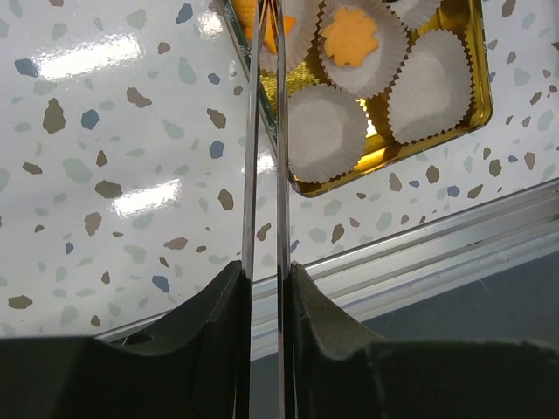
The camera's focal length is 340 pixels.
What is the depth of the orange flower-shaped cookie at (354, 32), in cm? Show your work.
Actual size ~ 4.1 cm
Endpoints: (331, 58), (369, 17)
Apparent size = sqrt((369 - 331)**2 + (58 - 17)**2) = 56 px
Distance = focal length * actual size / apparent size = 340 * 4.1 / 56 = 24.9 cm
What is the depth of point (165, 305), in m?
0.33
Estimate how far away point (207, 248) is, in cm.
31.8
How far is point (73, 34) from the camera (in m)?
0.24
